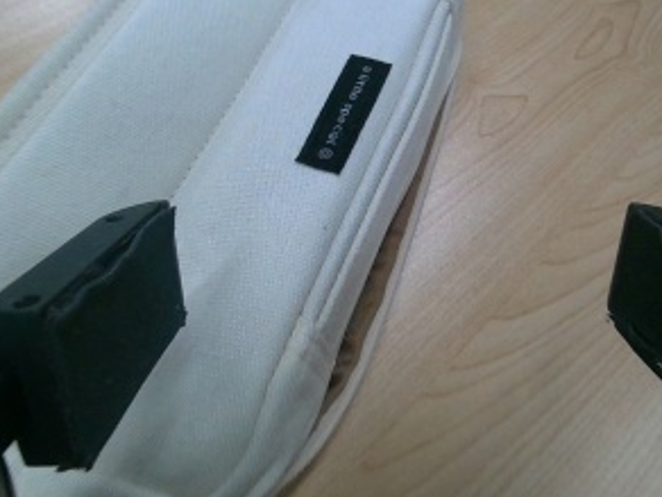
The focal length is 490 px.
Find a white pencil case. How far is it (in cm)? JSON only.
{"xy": [236, 94], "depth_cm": 13.9}
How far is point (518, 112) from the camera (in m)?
0.20
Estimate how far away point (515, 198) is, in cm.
18.5
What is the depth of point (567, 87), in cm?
21.3
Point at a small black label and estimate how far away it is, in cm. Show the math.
Position in the image: (343, 116)
Endpoints: (324, 104), (363, 123)
Size in the image = √((363 − 324)² + (123 − 104)²) = 43 px
Real size ≈ 1.2 cm
Distance from the camera = focal length × real size / size in the image = 490 × 1.2 / 43 = 13.7 cm
